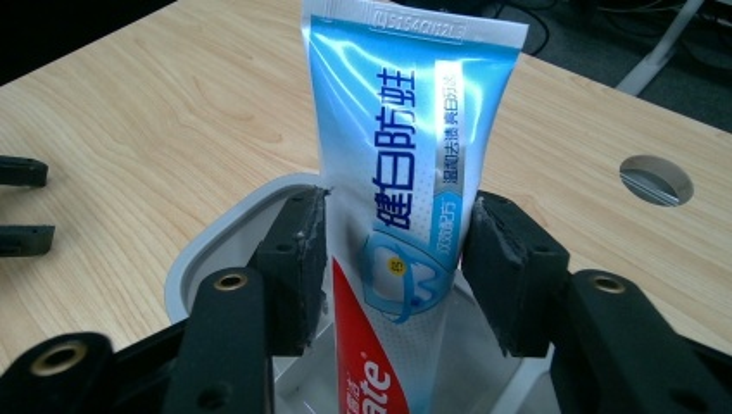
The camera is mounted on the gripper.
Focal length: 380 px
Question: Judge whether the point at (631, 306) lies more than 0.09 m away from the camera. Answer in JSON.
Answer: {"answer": false}

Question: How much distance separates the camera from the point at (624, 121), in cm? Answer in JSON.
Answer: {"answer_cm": 31.4}

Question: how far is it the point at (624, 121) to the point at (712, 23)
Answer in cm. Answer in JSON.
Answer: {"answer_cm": 167.5}

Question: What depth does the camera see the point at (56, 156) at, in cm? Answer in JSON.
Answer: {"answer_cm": 32.5}

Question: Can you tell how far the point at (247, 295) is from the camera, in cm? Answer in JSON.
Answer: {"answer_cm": 6.6}

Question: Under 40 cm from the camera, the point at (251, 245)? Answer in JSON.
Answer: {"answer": true}

